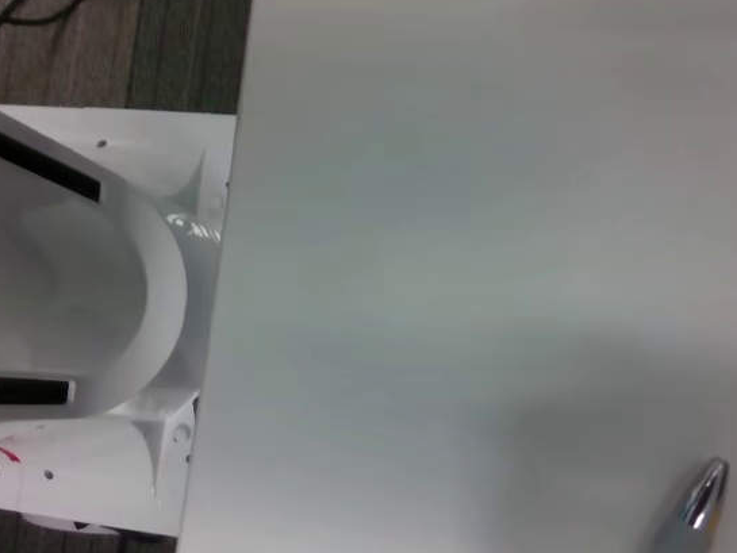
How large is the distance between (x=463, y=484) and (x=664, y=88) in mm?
111

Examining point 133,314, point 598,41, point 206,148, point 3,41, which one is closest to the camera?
point 598,41

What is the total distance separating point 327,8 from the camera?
23.0 centimetres

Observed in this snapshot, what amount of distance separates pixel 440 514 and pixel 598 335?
2.31 inches

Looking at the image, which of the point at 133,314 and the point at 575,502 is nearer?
the point at 575,502

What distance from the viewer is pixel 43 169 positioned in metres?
0.573

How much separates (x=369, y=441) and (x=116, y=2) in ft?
3.650

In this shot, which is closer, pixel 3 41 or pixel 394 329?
pixel 394 329

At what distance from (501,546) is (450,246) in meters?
0.075

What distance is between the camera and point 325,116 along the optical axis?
0.225 meters

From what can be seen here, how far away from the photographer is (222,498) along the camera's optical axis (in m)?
0.213

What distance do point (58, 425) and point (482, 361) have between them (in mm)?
640

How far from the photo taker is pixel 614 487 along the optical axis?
0.632 feet

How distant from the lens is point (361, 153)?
22.1 cm

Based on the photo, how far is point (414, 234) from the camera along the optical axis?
0.214 meters

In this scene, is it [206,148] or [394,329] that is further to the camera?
[206,148]

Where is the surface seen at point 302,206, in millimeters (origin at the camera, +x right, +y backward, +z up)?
(-18, -222, 19)

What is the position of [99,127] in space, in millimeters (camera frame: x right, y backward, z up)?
(-273, -850, 151)

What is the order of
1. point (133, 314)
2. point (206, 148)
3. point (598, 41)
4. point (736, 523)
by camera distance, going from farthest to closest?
point (206, 148) > point (133, 314) > point (598, 41) > point (736, 523)

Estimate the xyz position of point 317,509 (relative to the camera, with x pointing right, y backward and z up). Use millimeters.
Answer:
(-13, -207, -59)

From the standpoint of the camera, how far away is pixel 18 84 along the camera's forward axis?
1.191 m

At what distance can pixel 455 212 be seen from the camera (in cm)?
21.2

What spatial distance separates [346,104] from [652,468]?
4.79 inches
